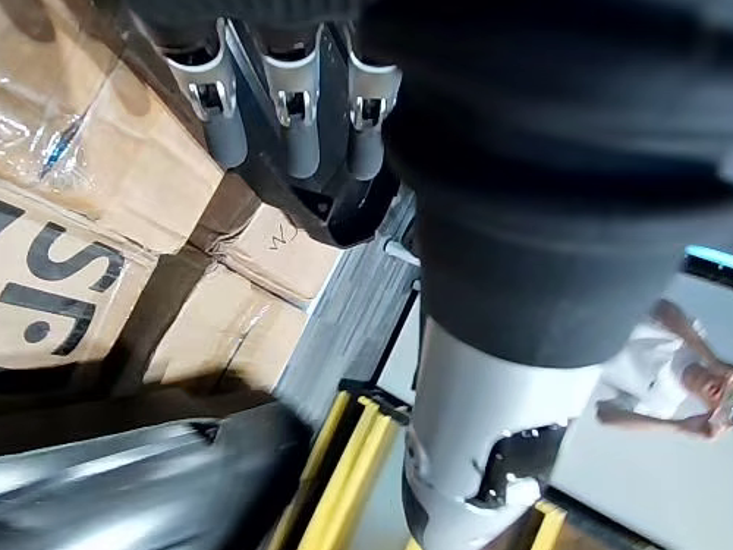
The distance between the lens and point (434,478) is 15.1 cm.
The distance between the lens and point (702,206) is 6.4 cm.
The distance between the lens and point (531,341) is 8.9 cm.
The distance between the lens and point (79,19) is 17.7 cm.
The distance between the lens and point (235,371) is 36.2 cm.
